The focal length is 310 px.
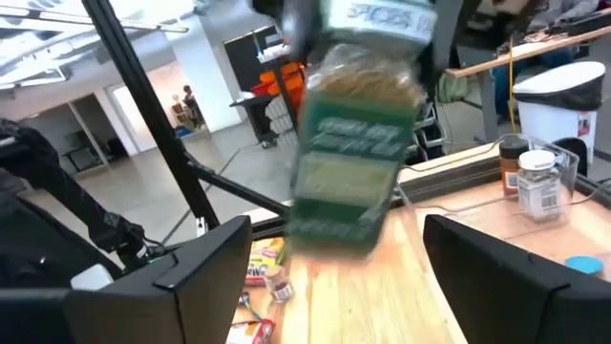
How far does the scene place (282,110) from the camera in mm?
2704

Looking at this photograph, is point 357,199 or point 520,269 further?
point 357,199

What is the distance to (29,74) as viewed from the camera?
450.4 cm

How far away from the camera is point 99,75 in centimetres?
471.7

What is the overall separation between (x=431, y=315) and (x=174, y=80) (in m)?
5.56

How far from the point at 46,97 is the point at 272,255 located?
5.84 metres

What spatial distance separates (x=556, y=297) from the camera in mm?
56

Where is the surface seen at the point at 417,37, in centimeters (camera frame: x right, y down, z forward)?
(3.9, -4.8, 10.9)

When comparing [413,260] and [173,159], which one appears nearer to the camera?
[413,260]

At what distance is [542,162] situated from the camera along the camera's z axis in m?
0.46

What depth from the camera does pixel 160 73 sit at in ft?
16.64

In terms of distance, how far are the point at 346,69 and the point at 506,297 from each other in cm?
7.9

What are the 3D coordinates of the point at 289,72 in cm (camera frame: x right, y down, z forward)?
(-13.7, -81.3, 246.0)

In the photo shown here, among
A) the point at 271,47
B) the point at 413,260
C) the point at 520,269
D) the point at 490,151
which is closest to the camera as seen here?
the point at 520,269

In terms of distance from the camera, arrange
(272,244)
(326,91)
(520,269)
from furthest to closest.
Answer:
(272,244) > (326,91) > (520,269)

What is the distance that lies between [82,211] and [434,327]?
0.78 m

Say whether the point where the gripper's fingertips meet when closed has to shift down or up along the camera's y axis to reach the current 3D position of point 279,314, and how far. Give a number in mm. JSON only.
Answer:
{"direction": "down", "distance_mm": 214}

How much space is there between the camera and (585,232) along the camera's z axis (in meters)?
0.46

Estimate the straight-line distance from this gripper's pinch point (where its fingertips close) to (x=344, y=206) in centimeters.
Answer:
1.7

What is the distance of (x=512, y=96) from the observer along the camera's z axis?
1.94 m

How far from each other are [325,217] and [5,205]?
4.281ft

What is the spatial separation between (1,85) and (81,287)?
211.98 inches

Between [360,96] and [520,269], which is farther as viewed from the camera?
[360,96]

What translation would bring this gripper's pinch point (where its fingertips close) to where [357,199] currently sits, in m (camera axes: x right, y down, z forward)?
(0.010, -0.009, 0.014)

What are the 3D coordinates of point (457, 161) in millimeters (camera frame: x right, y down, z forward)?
(381, -33, 777)

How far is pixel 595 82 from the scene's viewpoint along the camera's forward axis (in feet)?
5.52

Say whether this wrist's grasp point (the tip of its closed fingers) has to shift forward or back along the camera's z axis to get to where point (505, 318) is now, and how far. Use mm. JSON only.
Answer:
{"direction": "back", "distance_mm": 41}
